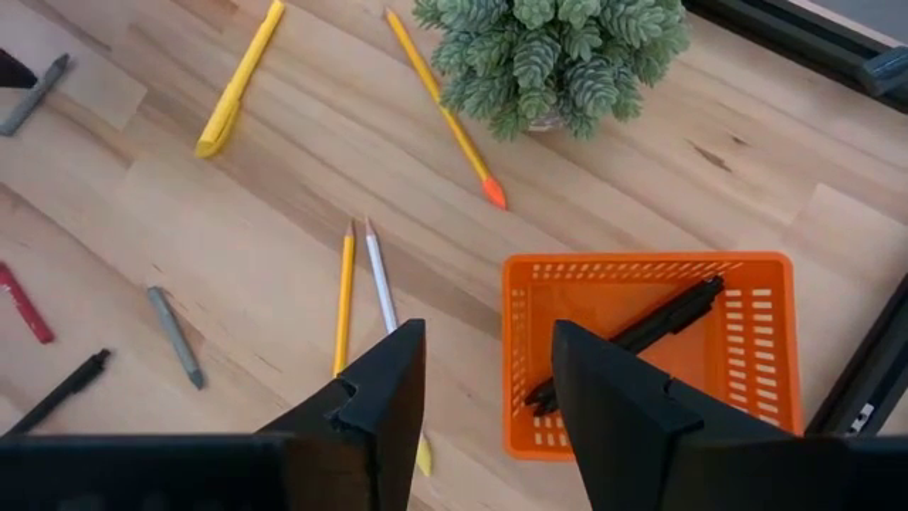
Q: Can you confirm the orange bin at pixel (729, 355) lies to the right of the end effector? Format: JSON
A: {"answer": true}
Q: What is the distance between the camera and the potted plant at pixel (546, 63) (millimetres)? Format: JSON
A: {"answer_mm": 212}
Q: The potted plant at pixel (546, 63) sideways from the fingers: how far (millimetres)? Format: JSON Positive means left.
A: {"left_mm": -34}
Q: left or right to line up w/ the white pencil at pixel (386, 290)? Format: JSON
A: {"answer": "left"}
Q: To aim at the black pen at pixel (90, 369), where should the TCP go, across and up or down (millimetres)? Format: JSON Positive means left and down.
A: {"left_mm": 291, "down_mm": 150}
Q: How far forward is the black pen at pixel (90, 369), measured from the fingertips along where the gripper points (millimetres)? Format: JSON
A: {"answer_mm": 205}
Q: What's the distance from the claw tips to the yellow pencil at pixel (493, 190) (millimetres)? Format: JSON
A: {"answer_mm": 221}
